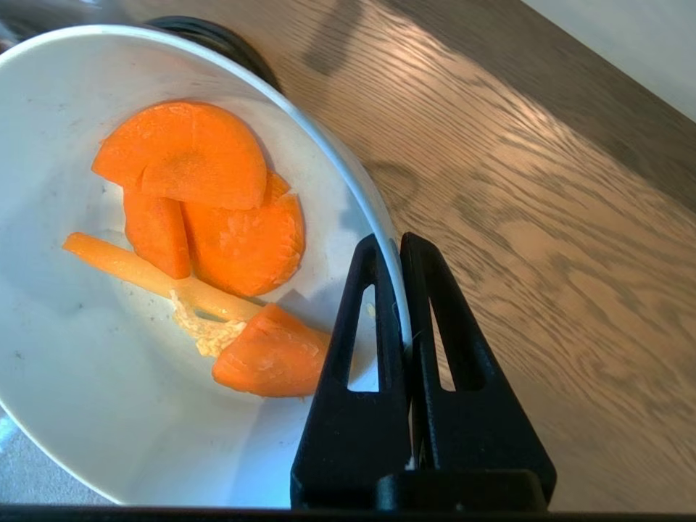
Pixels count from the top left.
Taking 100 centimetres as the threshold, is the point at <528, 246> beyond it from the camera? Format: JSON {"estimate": false}
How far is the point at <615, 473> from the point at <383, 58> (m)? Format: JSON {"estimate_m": 0.568}
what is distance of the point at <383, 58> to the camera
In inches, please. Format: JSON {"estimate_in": 18.9}
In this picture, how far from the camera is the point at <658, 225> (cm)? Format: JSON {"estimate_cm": 47.4}
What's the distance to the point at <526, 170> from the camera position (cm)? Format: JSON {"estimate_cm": 48.5}
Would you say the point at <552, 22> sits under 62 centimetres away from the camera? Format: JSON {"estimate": true}
